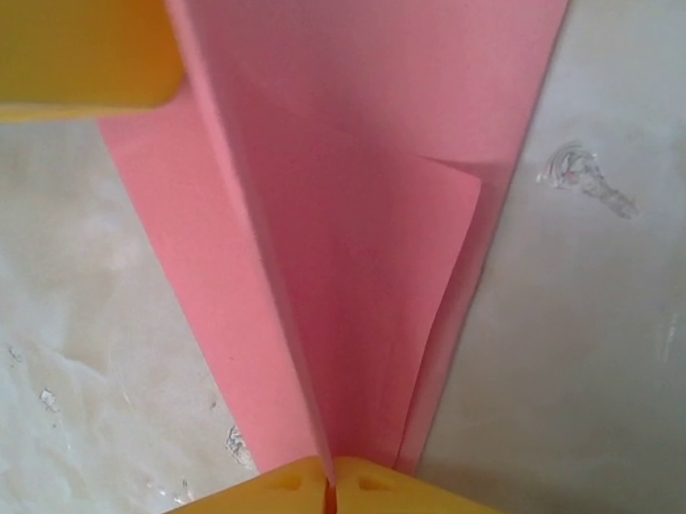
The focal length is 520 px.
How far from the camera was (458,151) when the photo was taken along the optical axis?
8.1cm

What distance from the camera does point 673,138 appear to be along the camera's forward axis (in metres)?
0.07

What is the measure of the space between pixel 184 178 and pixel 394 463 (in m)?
0.07

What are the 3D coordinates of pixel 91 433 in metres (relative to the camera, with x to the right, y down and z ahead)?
(-0.059, 0.041, 0.117)

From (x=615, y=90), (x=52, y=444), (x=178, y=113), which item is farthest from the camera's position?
(x=52, y=444)

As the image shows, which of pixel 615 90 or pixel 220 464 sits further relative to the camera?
pixel 220 464

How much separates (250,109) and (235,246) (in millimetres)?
25

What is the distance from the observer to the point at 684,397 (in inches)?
2.89

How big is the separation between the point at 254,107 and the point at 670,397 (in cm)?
8.1

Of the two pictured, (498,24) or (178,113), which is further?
(178,113)

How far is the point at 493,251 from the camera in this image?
0.08 metres

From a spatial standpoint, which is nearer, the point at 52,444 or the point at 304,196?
the point at 304,196

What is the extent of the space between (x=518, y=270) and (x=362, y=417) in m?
0.04

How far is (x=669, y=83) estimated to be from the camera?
0.243ft

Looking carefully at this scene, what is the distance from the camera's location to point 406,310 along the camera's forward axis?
0.09 meters

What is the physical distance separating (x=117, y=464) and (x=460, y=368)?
8.2cm

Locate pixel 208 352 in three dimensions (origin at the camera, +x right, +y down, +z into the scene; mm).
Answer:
(-27, 19, 103)

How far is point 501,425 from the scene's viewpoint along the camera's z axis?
0.08m

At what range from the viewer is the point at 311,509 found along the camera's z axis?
68 mm

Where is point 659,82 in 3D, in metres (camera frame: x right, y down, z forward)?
(0.044, -0.025, 0.074)

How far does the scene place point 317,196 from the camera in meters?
0.09

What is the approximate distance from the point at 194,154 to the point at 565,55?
0.07 meters

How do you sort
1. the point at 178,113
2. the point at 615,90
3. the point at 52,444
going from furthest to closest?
the point at 52,444
the point at 178,113
the point at 615,90
